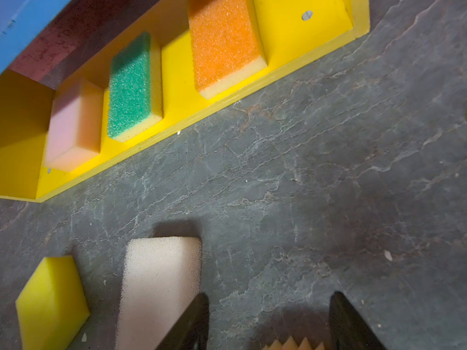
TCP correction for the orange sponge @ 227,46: Left: 3 cm and up: 9 cm
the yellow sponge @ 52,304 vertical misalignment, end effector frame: Down: 14 cm
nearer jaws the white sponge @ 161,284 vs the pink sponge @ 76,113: The white sponge
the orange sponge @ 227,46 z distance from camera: 21 cm
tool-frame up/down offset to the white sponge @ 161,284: Down: 7 cm
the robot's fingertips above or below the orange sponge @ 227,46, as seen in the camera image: Below
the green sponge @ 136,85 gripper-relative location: Left: 14 cm, up: 6 cm and forward: 22 cm
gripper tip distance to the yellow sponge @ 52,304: 29 cm
